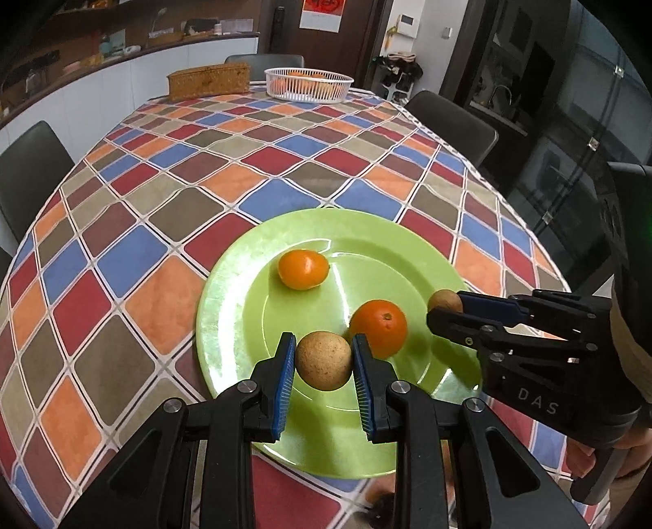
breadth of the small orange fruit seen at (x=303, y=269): 3.8 centimetres.
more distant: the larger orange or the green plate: The green plate.
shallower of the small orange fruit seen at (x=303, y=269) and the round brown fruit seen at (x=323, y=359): The round brown fruit.
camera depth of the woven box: 50.7 centimetres.
